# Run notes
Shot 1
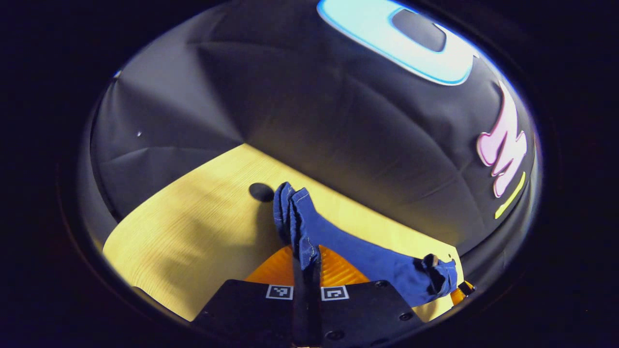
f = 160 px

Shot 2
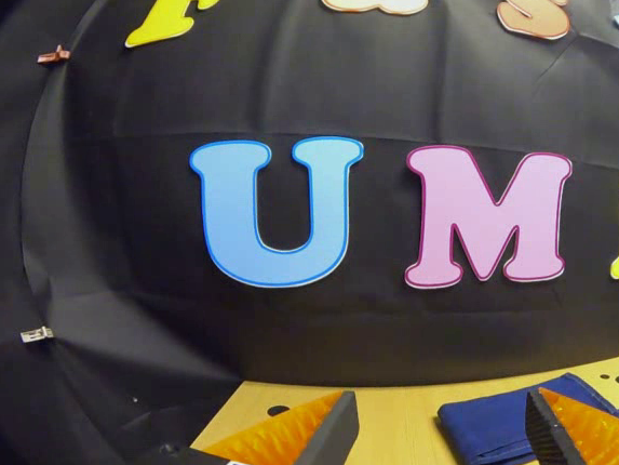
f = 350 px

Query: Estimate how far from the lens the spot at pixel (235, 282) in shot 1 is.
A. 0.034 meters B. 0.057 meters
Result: B
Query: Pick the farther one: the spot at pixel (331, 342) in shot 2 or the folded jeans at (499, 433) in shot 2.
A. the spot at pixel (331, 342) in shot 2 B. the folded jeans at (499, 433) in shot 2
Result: A
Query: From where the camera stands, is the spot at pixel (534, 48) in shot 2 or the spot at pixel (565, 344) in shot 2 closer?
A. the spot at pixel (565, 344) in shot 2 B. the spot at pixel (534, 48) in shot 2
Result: B
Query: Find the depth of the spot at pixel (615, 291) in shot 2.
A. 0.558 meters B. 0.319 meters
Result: A
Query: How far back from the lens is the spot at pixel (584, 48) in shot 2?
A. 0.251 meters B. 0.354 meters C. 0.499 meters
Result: C
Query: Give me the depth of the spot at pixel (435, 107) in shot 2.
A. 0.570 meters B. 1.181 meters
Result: A
